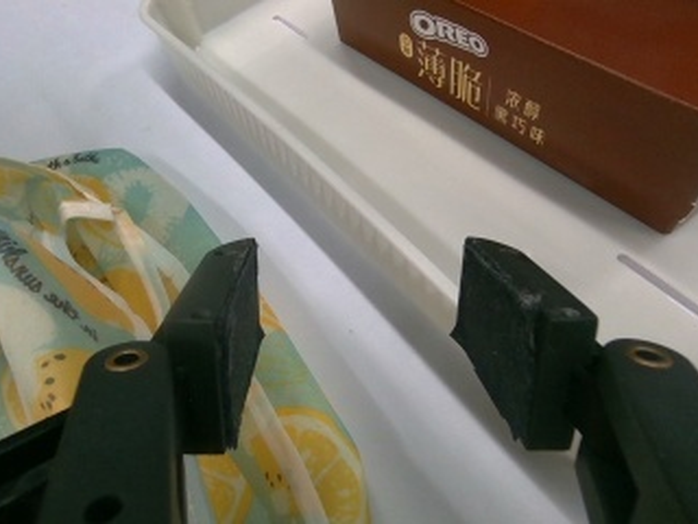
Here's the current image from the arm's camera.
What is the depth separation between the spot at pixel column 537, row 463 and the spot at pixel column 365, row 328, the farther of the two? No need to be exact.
0.03m
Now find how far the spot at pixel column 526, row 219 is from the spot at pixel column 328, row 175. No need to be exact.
0.08m
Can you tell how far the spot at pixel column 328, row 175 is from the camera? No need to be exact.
0.17m
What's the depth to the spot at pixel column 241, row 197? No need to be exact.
0.22m
